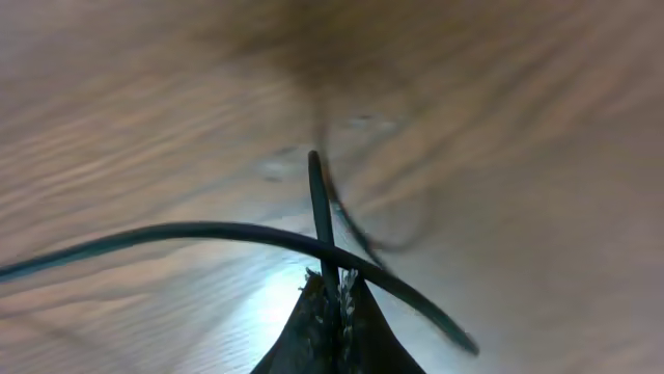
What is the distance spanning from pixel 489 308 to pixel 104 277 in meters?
0.246

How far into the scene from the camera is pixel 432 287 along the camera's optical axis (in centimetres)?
21.5

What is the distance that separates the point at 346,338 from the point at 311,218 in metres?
0.143

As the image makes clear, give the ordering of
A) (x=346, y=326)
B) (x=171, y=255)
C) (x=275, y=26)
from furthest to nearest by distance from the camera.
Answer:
(x=171, y=255)
(x=275, y=26)
(x=346, y=326)

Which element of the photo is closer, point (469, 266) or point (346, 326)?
point (346, 326)

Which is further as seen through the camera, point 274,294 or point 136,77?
point 274,294

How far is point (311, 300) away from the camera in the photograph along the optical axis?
78 mm

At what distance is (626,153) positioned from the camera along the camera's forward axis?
0.670ft

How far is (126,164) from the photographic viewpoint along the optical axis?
0.195 m

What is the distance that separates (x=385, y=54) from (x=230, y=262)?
153mm

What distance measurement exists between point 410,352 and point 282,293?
0.310 ft

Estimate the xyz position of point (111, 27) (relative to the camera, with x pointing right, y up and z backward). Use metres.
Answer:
(-0.119, 0.086, -0.182)

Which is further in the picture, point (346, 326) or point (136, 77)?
point (136, 77)

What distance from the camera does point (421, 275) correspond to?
214mm

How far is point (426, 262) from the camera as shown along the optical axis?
8.35 inches

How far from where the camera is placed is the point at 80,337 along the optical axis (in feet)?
0.700

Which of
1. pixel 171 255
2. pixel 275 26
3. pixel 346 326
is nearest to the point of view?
pixel 346 326

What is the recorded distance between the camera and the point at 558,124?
19.9cm

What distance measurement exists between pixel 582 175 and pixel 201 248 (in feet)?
0.782

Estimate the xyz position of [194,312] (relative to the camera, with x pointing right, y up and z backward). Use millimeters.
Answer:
(-85, -81, -213)

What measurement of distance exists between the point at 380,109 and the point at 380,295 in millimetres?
116

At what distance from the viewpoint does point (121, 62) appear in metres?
0.186

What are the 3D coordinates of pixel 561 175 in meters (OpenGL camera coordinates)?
(0.143, 0.006, -0.205)
